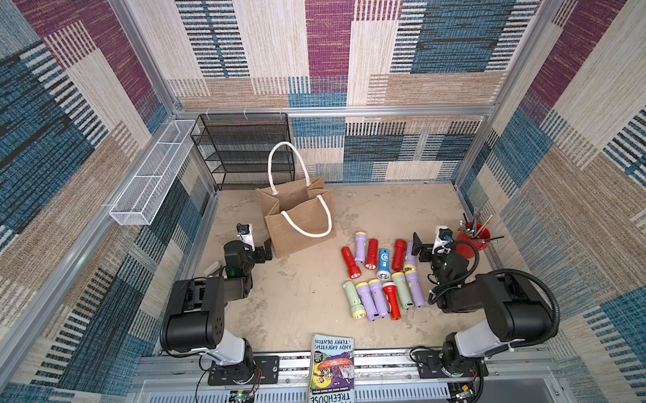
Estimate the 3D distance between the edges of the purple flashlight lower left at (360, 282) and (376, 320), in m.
0.13
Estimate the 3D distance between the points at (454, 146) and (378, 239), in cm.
54.4
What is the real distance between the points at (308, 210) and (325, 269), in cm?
24.0
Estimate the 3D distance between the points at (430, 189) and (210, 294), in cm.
107.1
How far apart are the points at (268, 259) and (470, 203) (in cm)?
93.4
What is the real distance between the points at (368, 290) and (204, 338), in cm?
55.7
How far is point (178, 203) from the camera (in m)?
0.98
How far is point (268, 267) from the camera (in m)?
0.96
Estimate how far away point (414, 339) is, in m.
0.81
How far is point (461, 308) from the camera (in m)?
0.65
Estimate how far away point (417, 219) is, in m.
1.11
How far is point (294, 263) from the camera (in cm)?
97.4
